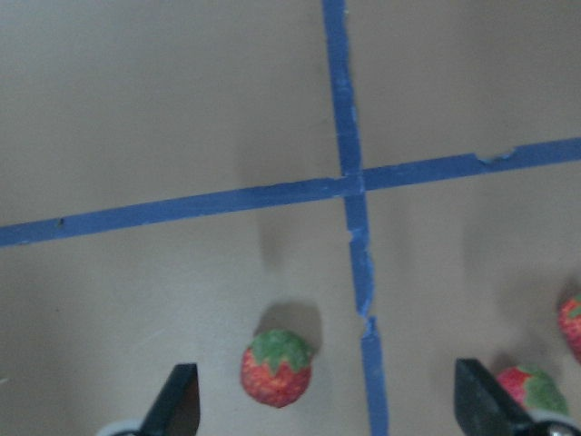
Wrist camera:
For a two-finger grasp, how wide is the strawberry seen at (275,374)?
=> 30 mm
